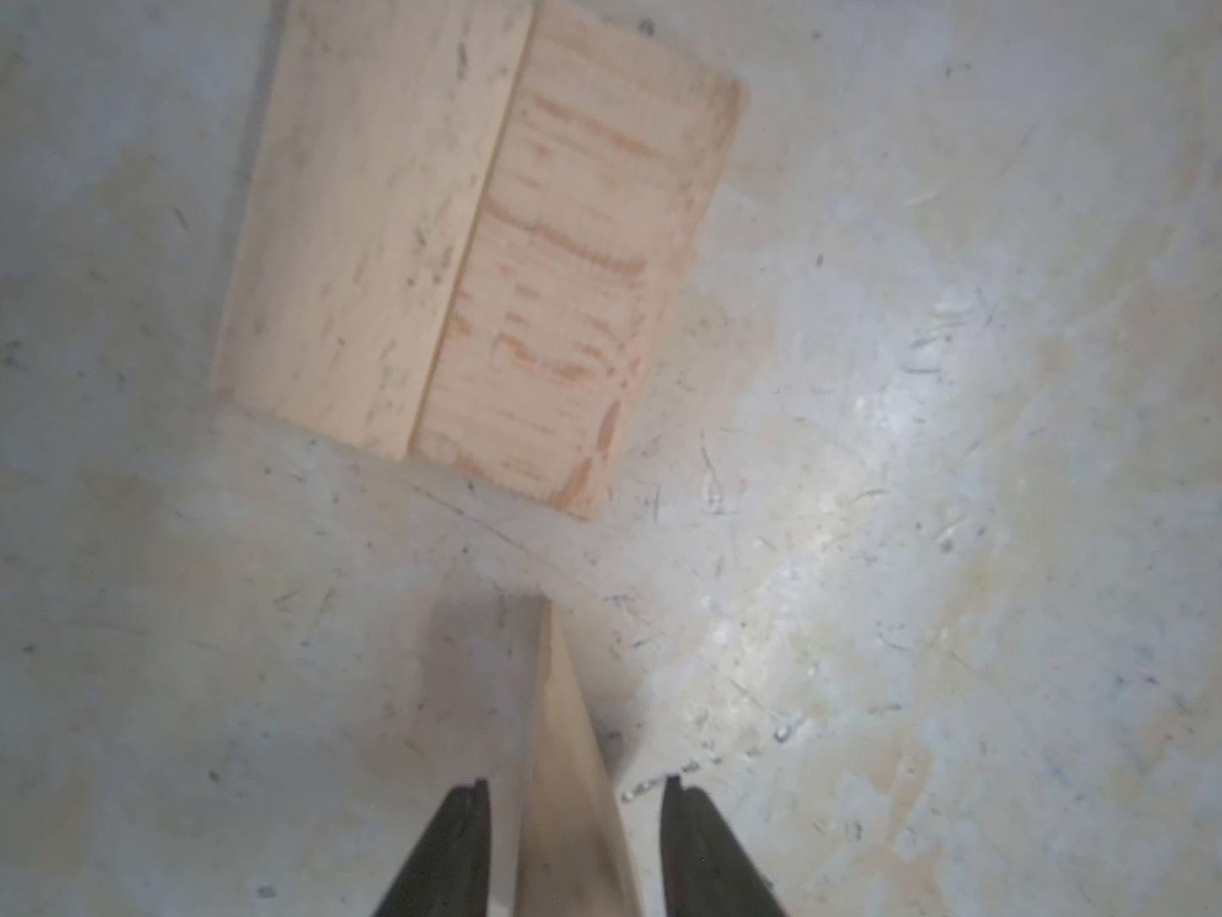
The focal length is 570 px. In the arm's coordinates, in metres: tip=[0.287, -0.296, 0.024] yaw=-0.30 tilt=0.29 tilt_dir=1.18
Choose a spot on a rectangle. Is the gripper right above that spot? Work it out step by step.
Rectangle: at (621, 125)
Going straight down, the gripper lands at: (549, 761)
Gap right in the picture ~ 0.010 m
Gap up in the picture ~ 0.094 m
Picture right, in the arm's axes = (cos(yaw), sin(yaw)) = (cos(-0.30), sin(-0.30)) = (0.955, -0.296)
Picture up, in the arm's axes = (-sin(yaw), cos(yaw)) = (0.296, 0.955)
Move = gap right * picture right + gap up * picture up = 0.010 * (0.955, -0.296) + 0.094 * (0.296, 0.955) = (0.037, 0.087) m
Goal = tip + move = (0.287, -0.296) + (0.037, 0.087) = (0.324, -0.209) m
Length of the move = sqrt(0.037**2 + 0.087**2) = 0.095 m
Lined up (within 0.02 m)? 0.095 >= 0.02, so no
